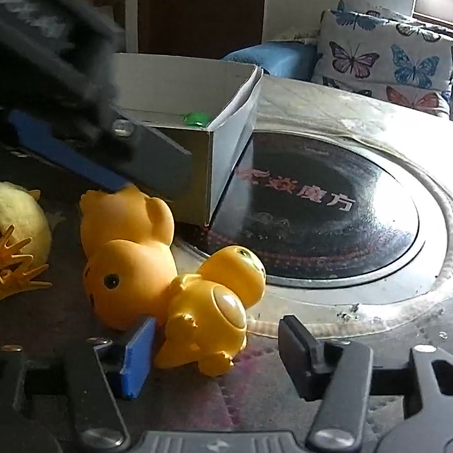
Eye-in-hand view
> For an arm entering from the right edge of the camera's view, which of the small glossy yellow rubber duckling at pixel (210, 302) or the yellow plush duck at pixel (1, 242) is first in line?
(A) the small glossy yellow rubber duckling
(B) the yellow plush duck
A
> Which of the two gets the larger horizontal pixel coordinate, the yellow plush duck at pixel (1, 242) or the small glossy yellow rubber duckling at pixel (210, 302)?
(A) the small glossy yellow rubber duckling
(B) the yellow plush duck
A
